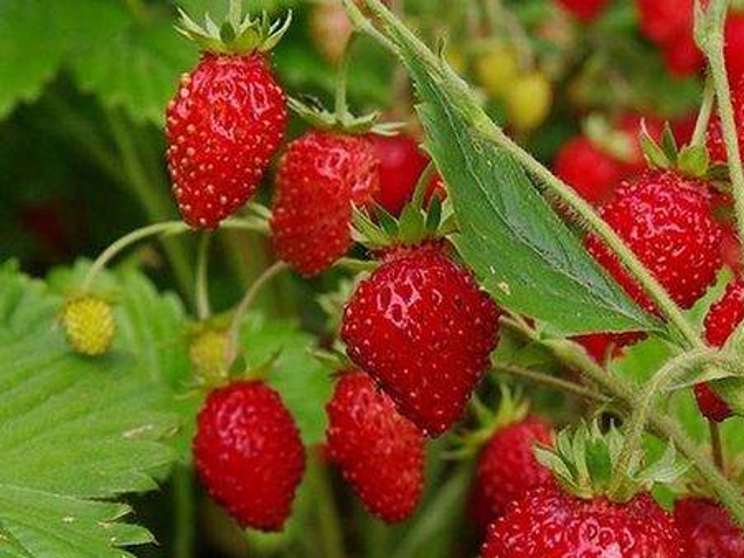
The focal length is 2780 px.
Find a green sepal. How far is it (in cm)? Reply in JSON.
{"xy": [235, 33], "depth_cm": 26.4}
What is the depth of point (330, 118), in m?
0.275
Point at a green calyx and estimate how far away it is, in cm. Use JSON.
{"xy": [601, 463], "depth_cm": 24.6}
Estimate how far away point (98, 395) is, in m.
0.305
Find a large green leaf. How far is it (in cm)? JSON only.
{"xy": [513, 225], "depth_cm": 24.6}
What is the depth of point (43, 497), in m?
0.280
